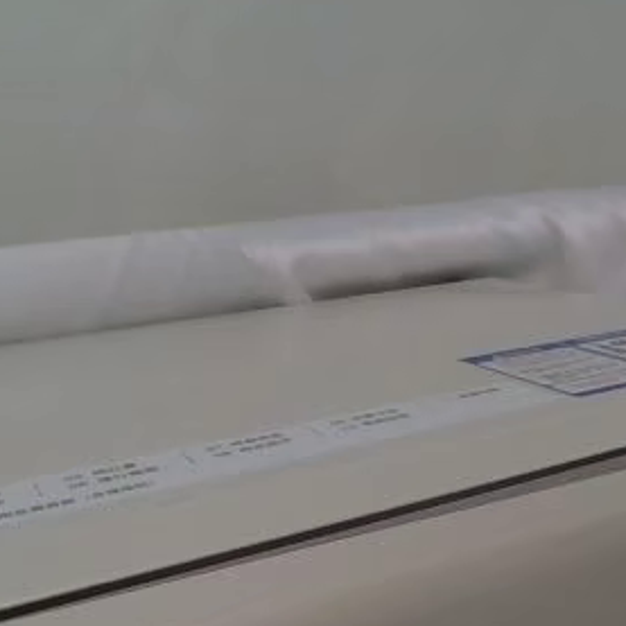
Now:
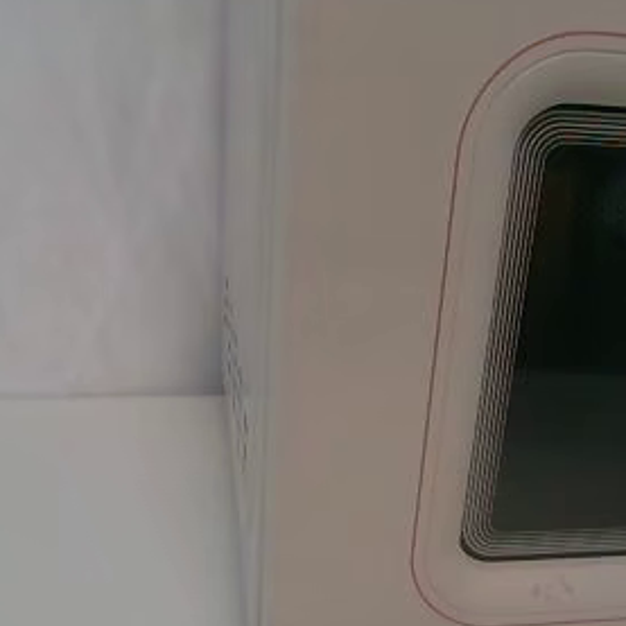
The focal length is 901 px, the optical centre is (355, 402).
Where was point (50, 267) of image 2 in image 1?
out of view
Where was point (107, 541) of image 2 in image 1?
out of view
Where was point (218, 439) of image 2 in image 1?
out of view
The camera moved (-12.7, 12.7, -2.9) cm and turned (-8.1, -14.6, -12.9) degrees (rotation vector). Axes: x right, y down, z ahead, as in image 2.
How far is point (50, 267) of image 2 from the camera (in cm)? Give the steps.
Match in image 1: out of view, so can't triangulate
Depth by eye ≈ 47.8 cm
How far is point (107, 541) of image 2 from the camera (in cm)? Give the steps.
Match in image 1: out of view, so can't triangulate
Depth by eye ≈ 38.6 cm
